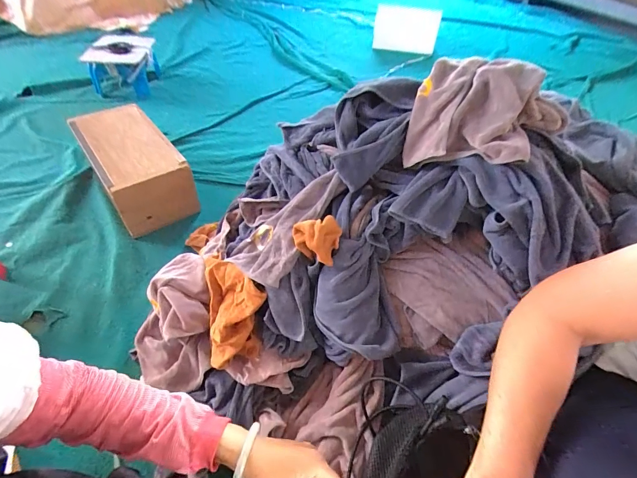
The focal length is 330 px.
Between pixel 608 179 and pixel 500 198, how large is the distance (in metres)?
0.231

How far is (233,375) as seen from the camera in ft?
1.801

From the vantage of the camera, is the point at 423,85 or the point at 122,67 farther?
the point at 122,67

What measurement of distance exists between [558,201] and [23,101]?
1.801 meters

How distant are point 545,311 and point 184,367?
22.83 inches

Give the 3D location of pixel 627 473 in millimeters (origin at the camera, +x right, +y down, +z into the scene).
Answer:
(285, 216, 300)

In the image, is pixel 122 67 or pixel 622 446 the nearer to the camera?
pixel 622 446

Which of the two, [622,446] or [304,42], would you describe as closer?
[622,446]

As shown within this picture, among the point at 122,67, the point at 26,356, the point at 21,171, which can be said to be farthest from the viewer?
the point at 122,67

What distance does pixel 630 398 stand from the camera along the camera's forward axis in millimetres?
381

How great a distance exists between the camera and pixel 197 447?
344 mm

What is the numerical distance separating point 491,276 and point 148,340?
626 mm

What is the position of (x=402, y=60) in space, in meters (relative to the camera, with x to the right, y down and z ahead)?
(0.478, -1.017, 1.858)

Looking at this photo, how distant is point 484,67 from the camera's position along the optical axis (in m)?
0.485

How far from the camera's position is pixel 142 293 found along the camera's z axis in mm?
776

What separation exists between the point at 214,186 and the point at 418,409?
89.0cm

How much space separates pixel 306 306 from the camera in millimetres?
522

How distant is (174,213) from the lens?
0.906m

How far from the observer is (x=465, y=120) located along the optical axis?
1.535ft

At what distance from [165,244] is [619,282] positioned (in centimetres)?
90.7

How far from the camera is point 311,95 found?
157.1 cm

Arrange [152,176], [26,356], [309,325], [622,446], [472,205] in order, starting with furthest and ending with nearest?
[152,176], [309,325], [472,205], [622,446], [26,356]

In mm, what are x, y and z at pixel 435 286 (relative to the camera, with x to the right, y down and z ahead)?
(182, 73, 504)
